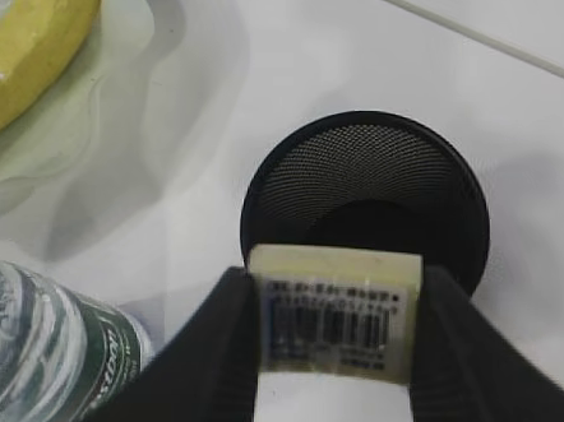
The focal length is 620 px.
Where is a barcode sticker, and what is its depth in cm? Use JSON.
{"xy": [336, 310], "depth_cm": 11.0}
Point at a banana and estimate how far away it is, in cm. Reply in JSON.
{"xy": [3, 26], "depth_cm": 34.2}
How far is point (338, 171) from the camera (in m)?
0.268
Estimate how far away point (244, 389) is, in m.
0.097
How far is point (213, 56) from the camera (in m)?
0.369
